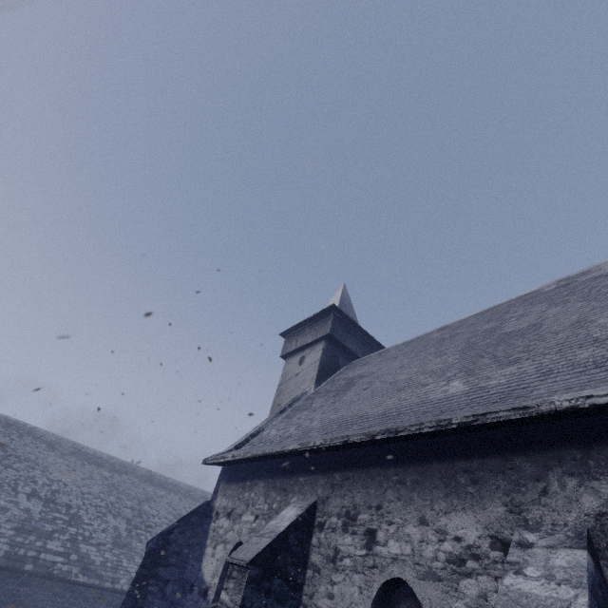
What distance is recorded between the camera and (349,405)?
8.41 metres

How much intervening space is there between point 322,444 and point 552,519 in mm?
3626

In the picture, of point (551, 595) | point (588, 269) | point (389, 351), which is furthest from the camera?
point (389, 351)

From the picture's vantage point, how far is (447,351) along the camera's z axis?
838 cm

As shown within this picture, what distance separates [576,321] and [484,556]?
4.71 m

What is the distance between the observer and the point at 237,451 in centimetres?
904

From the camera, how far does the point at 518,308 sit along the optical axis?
8766mm

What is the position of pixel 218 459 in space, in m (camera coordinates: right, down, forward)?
(-2.50, 4.51, 8.84)

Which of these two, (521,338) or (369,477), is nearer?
(369,477)

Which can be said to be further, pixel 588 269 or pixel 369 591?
pixel 588 269

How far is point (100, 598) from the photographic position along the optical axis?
50.3ft

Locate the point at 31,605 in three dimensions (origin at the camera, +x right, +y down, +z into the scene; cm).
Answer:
(-1243, 1377, 1388)

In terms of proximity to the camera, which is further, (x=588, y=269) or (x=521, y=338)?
(x=588, y=269)

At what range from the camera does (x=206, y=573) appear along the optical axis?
7383 millimetres

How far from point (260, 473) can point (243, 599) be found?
346 cm

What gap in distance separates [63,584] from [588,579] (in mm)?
21742

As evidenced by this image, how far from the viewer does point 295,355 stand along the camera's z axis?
16.0m

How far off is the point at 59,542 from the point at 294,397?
15347 mm

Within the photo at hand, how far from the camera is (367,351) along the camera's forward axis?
1602cm

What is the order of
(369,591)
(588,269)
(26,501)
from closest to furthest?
(369,591) → (588,269) → (26,501)

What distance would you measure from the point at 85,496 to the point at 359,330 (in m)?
20.1

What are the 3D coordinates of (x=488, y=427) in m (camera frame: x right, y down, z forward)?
(2.62, 1.74, 4.31)

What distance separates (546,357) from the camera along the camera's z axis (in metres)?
5.18
